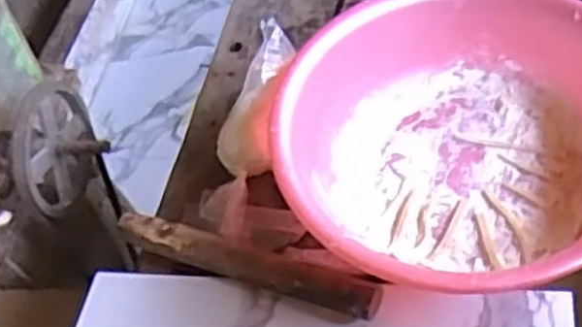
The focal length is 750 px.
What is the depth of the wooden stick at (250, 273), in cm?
78.2
